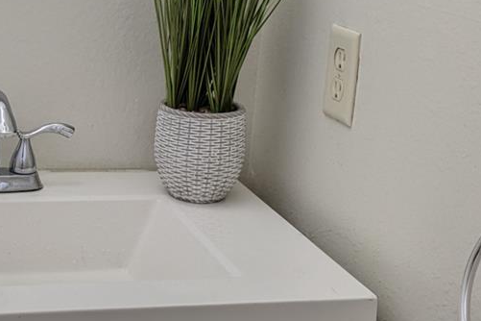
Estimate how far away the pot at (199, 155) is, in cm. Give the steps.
Endpoints: (199, 112), (199, 204)
Physical size ≈ 12.8 cm
Size in the image = 204 - 112 = 92 px
Focal length ≈ 1120 px
Depth = focal length × physical size / size in the image = 1120 × 12.8 / 92 = 155.8 cm
